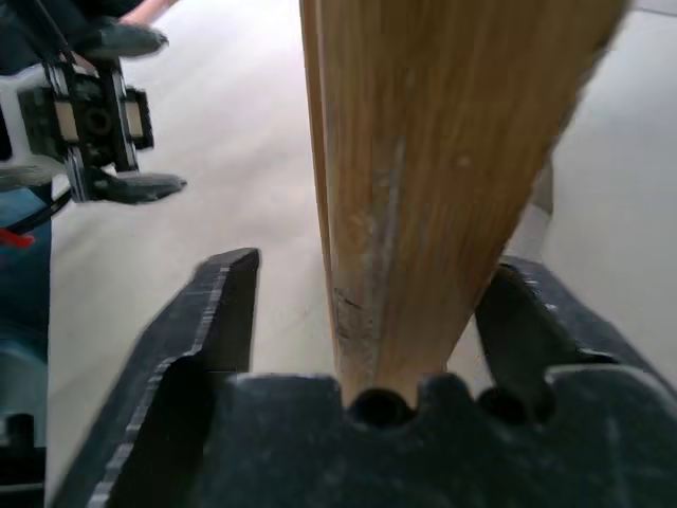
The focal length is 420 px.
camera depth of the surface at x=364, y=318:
8.0 centimeters.
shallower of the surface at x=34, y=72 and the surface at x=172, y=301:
The surface at x=172, y=301.
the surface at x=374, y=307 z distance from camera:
7.6 centimeters.
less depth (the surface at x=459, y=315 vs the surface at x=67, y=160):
The surface at x=459, y=315.
